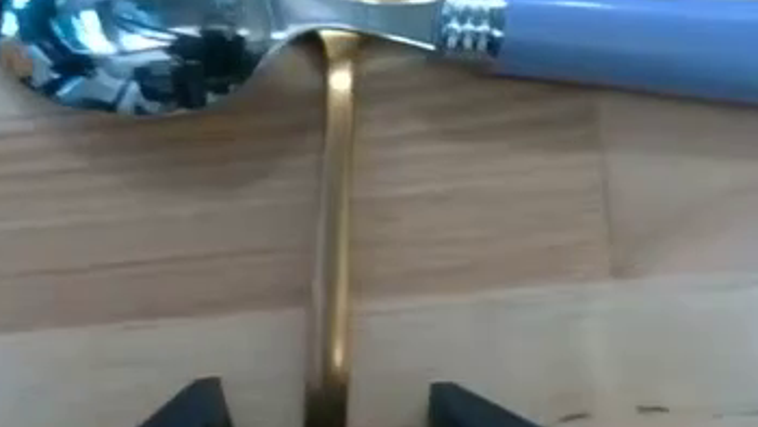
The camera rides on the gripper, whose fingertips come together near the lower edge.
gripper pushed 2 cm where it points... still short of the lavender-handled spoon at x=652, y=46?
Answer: No.
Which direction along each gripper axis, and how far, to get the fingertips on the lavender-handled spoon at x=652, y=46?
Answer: Move the gripper 0.043 m to the right, 0.053 m up and 0.010 m forward.
